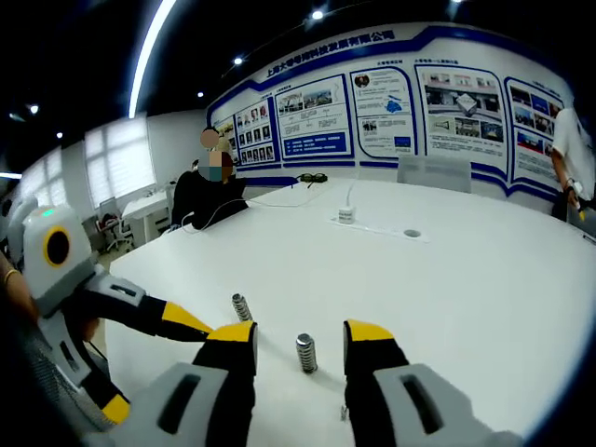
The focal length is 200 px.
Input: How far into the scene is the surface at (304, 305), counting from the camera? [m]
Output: 0.252 m.
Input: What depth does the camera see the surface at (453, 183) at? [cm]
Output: 77.3 cm.
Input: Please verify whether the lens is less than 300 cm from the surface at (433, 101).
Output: Yep.
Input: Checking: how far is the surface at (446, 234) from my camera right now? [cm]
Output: 37.0 cm.
